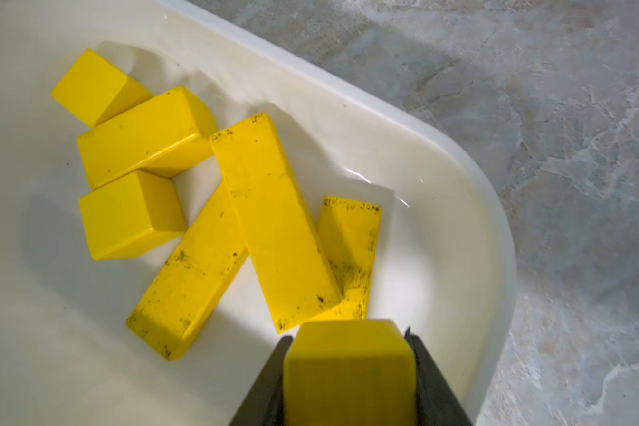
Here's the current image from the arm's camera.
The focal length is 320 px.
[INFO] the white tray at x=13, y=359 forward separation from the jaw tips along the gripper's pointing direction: 2.5 cm
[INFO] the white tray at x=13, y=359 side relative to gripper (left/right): Left
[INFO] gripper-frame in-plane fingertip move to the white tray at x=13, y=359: Left: 14.1 cm, then down: 4.0 cm
